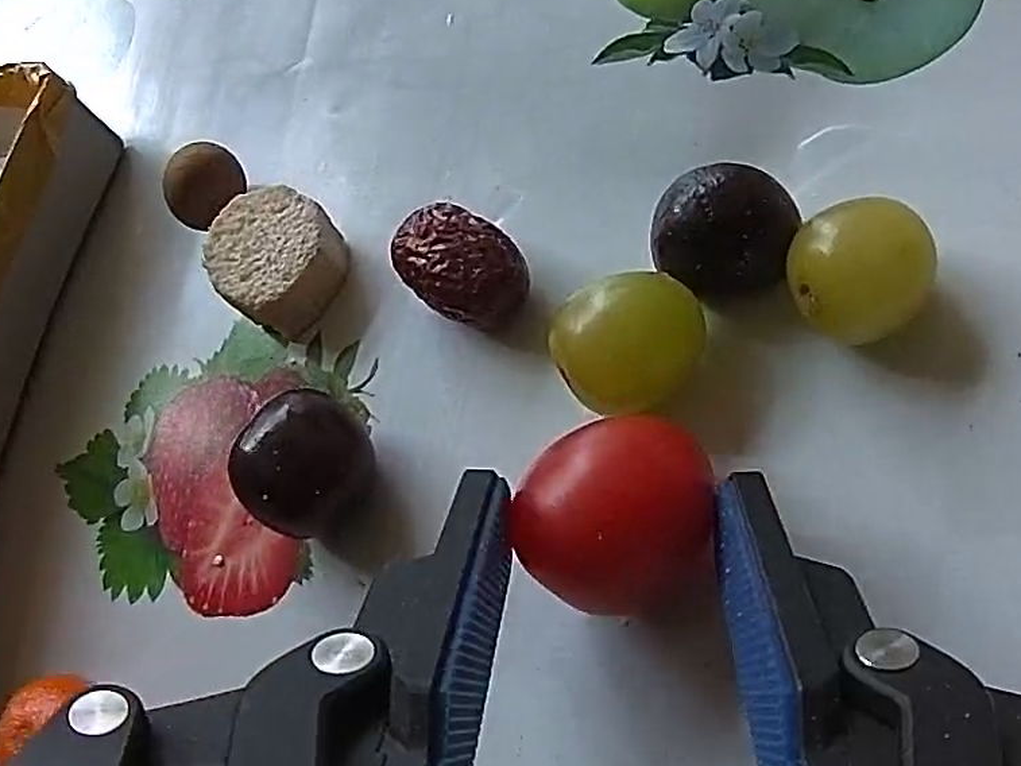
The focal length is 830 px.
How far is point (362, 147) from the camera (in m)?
0.19
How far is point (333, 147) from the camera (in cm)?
19.7
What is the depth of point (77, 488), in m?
0.18
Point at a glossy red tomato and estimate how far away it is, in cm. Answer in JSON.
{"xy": [611, 513], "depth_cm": 11.5}
